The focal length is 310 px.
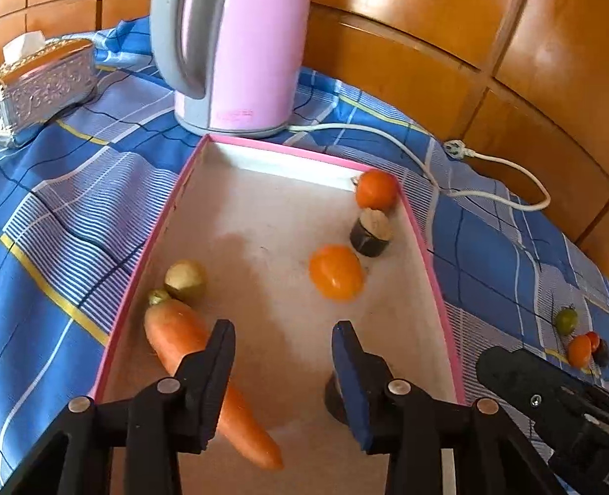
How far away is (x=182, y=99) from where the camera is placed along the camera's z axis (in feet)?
0.904

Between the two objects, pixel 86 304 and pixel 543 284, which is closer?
pixel 86 304

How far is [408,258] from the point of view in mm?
234

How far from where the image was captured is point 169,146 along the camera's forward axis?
27.6cm

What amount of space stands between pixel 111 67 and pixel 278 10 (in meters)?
0.357

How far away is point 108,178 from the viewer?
0.742 feet

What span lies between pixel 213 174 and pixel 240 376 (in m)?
0.173

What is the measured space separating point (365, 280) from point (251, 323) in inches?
3.60

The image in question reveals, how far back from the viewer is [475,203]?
1.226ft

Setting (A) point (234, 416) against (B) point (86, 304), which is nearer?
(A) point (234, 416)

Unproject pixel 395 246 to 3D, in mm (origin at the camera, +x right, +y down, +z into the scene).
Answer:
(77, -1, 251)

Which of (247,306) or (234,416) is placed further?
(247,306)

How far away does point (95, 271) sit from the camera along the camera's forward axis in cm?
16.1

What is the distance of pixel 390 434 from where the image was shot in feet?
0.208

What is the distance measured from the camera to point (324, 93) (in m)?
0.430

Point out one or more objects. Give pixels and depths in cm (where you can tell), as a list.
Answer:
- carrot (181,334): 13.0 cm
- orange-yellow fruit (335,272): 18.8 cm
- pink kettle (245,27): 21.7 cm
- pale round fruit (186,280): 15.8 cm
- silver tissue box (32,91)
- orange (377,189): 25.8 cm

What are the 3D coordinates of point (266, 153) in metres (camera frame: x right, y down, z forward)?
(-0.034, -0.085, 0.265)

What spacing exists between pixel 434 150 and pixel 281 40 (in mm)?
285
